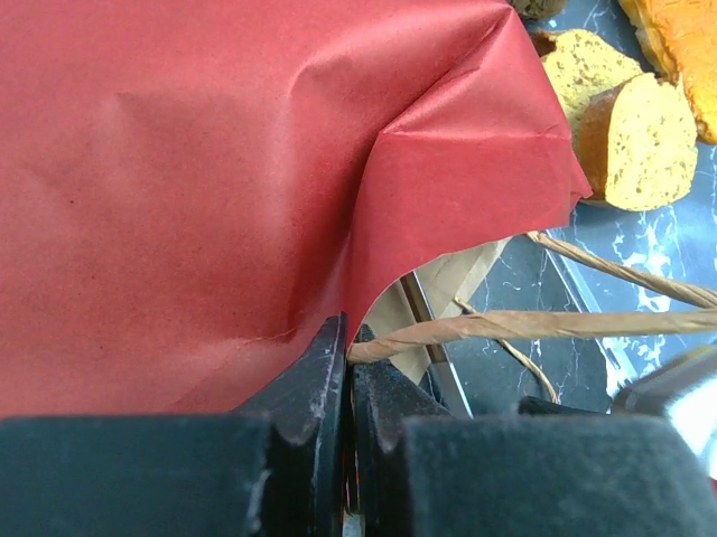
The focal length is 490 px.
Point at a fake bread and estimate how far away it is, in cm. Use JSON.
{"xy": [635, 151], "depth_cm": 30.9}
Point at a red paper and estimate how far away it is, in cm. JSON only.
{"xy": [184, 168], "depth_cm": 15.8}
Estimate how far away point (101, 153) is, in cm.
16.0
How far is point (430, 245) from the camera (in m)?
0.126
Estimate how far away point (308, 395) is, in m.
0.089
